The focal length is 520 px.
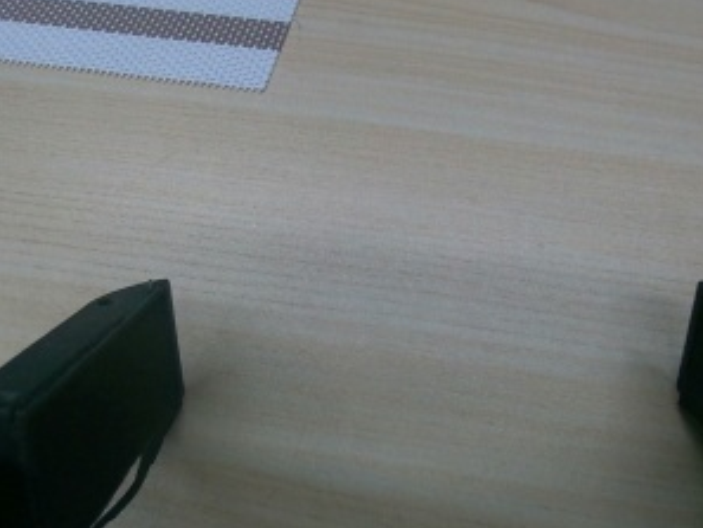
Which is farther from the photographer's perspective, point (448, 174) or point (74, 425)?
point (448, 174)

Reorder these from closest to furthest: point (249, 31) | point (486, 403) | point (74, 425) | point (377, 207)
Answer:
point (74, 425) < point (486, 403) < point (377, 207) < point (249, 31)

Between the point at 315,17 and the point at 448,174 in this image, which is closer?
the point at 448,174

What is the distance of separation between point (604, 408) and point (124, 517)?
0.285 feet

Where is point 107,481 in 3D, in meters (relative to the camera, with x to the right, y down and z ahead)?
(-0.030, 0.027, 0.066)

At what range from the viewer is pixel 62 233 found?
11.6 cm

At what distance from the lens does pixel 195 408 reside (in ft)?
0.32

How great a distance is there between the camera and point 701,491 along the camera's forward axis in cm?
8.5

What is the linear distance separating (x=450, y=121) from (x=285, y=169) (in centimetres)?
4.2

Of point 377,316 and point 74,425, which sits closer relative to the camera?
point 74,425

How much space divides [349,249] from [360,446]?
0.131ft

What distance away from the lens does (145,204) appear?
118 millimetres

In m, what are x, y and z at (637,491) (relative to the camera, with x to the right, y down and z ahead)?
(0.050, 0.039, 0.086)

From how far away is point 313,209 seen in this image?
11.5 centimetres

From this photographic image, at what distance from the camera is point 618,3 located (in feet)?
0.47

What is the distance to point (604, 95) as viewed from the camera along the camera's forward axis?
0.416 feet

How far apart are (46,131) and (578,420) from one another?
13.6 cm

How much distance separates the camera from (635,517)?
8.4cm

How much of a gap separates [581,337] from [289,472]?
61mm

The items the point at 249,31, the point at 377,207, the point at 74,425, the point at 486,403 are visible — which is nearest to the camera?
the point at 74,425

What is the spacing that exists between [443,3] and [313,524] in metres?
0.14

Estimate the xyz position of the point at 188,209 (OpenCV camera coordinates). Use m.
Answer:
(-0.036, -0.012, 0.117)

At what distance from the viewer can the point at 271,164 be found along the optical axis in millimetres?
121
